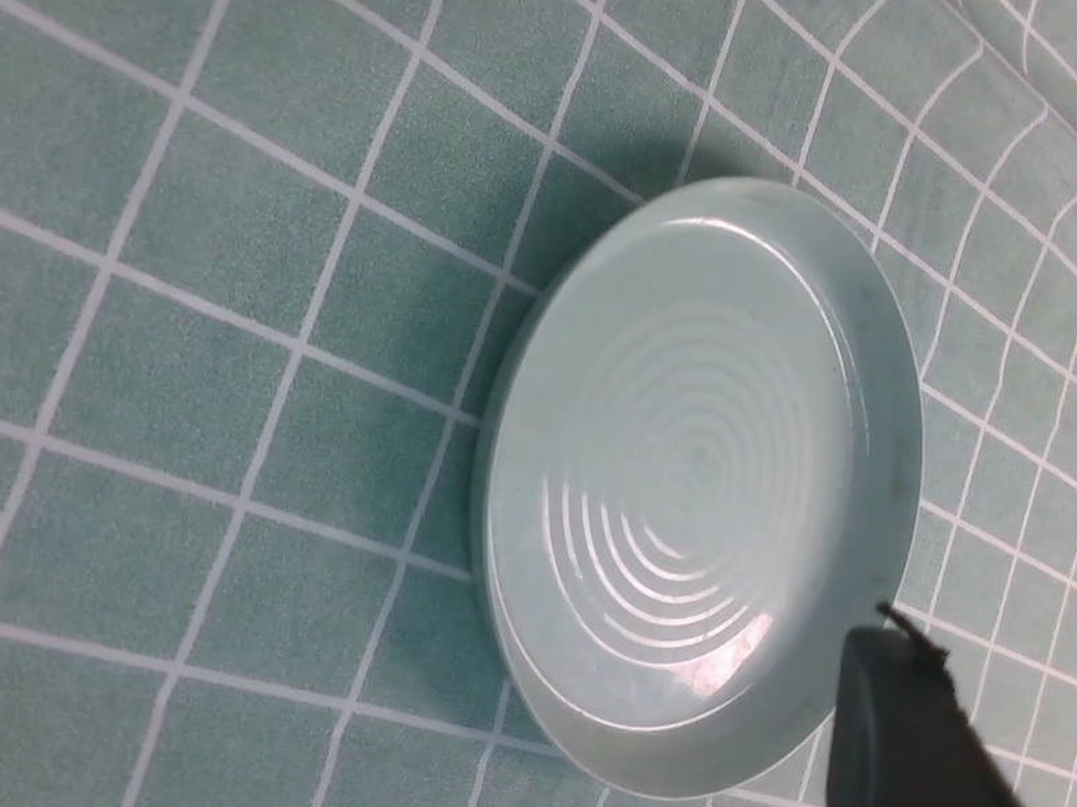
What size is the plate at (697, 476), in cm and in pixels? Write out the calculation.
Physical span: about 17.6 cm
Opposite edges: (696, 185), (696, 795)
Apparent span = 795 - 185 = 610 px
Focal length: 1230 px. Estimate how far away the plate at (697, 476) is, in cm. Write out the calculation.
Depth = focal length * physical span / apparent span = 1230 * 17.6 / 610 = 35.5 cm
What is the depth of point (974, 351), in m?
0.48
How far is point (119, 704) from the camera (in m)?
0.27
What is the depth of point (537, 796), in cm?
35.6
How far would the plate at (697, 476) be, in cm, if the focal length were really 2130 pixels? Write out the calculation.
Depth = focal length * physical span / apparent span = 2130 * 17.6 / 610 = 61.5 cm
